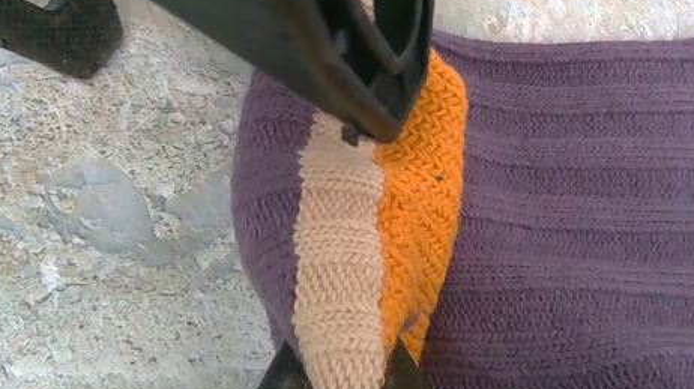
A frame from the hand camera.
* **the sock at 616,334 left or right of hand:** right
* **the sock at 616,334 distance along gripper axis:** 0.3 in
